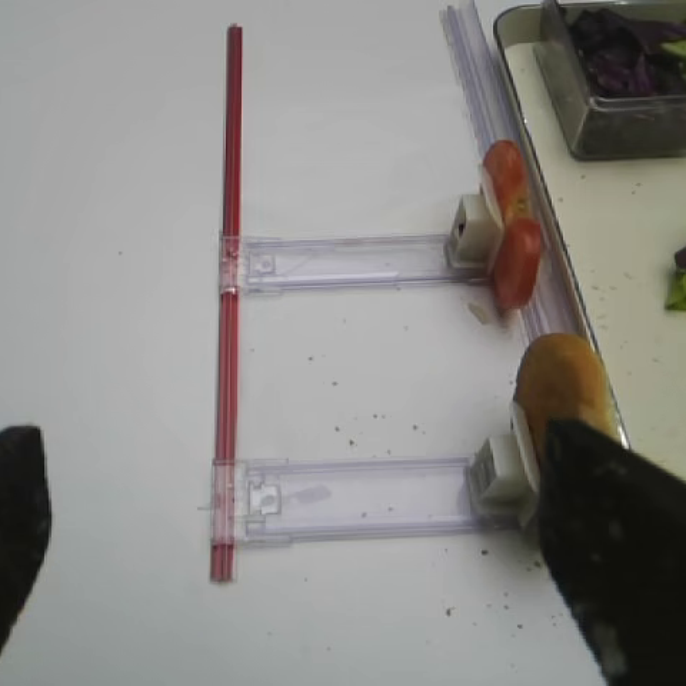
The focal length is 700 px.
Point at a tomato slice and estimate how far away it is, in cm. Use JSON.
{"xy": [515, 267], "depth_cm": 34.5}
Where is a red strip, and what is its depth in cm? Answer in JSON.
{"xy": [226, 413], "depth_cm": 35.7}
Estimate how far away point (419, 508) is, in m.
0.328
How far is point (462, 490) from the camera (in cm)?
33.2
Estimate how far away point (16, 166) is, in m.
0.458
